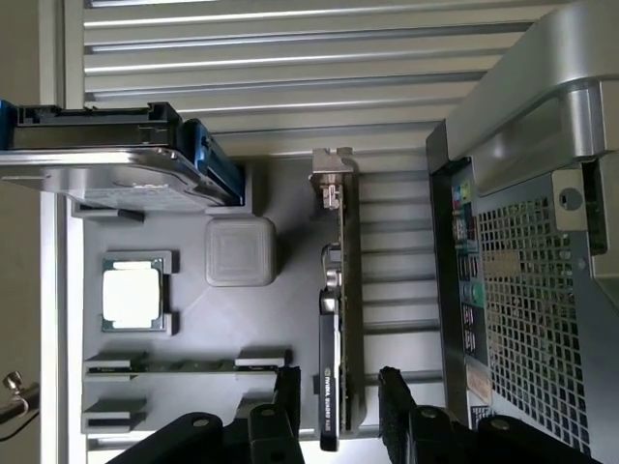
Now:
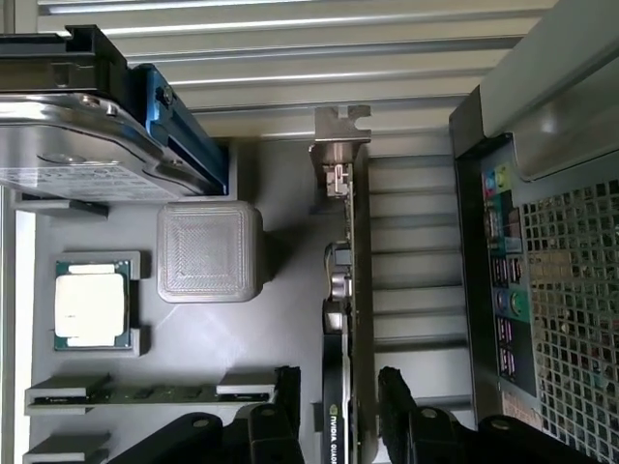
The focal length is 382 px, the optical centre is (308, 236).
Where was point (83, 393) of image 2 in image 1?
[128, 365]
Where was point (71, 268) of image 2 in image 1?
[115, 264]
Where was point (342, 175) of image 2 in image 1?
[335, 193]
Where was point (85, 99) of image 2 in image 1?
[159, 150]
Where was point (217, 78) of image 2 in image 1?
[233, 106]
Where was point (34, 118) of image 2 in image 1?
[121, 162]
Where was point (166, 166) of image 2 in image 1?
[200, 186]
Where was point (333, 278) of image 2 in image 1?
[327, 272]
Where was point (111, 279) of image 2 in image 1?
[148, 274]
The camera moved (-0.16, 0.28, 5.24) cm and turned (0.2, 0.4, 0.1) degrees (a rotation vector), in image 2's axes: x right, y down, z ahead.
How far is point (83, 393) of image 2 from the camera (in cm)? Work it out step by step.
Same point in image 1: (128, 365)
Lens distortion: small
With the camera's turn undone = (128, 365) rotated by (-0.2, -0.4, -0.1) degrees = (125, 367)
Disparity in x = 125 − 83 = 42 px
Pixels from centre = 125 − 308 = -183 px
Depth = (focal length × move right − pixels from centre × move ahead) / disparity = (382 × (-0.16) − (-183) × 5.24) / 42 = (-61.12 − (-958.92)) / 42 = 897.8 / 42 = 21.4 cm
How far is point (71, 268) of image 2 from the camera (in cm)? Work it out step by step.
Same point in image 1: (115, 264)
Lens distortion: small
With the camera's turn undone = (115, 264) rotated by (-0.2, -0.4, -0.1) degrees = (112, 266)
Disparity in x = 112 − 71 = 41 px
Pixels from centre = 112 − 308 = -196 px
Depth = (focal length × move right − pixels from centre × move ahead) / disparity = (382 × (-0.16) − (-196) × 5.24) / 41 = (-61.12 − (-1027.04)) / 41 = 965.92 / 41 = 23.6 cm
